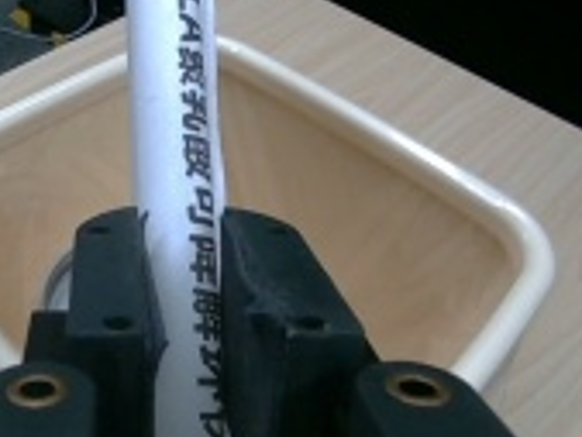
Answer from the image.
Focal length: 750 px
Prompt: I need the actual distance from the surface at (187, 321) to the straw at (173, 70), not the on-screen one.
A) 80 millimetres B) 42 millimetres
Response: B

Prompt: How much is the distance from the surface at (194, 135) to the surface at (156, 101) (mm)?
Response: 8 millimetres

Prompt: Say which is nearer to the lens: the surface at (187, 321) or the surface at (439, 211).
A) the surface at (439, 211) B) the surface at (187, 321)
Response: B

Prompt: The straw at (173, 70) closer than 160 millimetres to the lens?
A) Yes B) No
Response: A

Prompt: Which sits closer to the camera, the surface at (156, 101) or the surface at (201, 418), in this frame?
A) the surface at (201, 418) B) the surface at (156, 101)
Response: A

